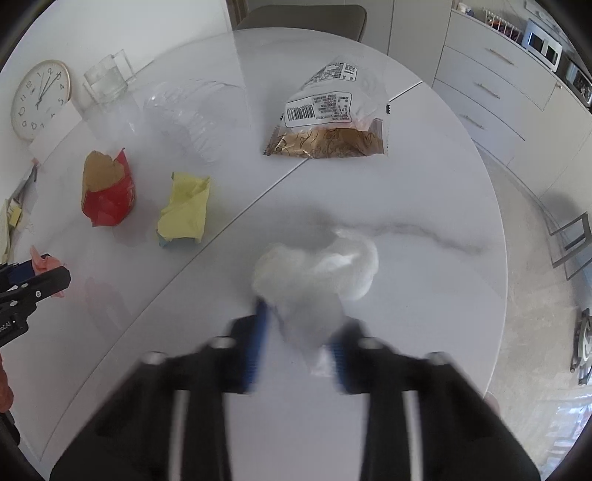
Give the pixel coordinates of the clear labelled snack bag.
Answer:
(329, 122)

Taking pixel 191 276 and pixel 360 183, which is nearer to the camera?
pixel 191 276

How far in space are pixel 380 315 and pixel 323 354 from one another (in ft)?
0.139

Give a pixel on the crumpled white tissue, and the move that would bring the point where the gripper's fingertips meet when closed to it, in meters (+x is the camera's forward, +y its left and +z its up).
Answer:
(314, 281), offset (-0.018, -0.009, 0.018)

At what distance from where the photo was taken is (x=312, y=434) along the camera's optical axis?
9.7 cm

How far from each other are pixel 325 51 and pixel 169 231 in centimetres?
40.3

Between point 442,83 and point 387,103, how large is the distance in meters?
1.694

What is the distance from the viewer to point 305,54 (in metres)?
0.296

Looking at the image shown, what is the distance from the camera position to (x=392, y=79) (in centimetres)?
24.7

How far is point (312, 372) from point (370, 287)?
0.060m

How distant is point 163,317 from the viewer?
0.131 meters

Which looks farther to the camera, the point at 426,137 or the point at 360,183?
the point at 426,137

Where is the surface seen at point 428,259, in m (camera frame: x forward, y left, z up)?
(0.136, -0.090, -0.010)

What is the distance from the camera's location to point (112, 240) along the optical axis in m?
0.160

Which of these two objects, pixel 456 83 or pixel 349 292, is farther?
pixel 456 83

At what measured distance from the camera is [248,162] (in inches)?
7.12

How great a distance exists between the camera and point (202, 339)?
0.409 ft

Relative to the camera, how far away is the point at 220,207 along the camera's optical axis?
163 millimetres

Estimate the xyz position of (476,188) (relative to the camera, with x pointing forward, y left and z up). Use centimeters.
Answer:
(15.9, -16.9, 5.2)
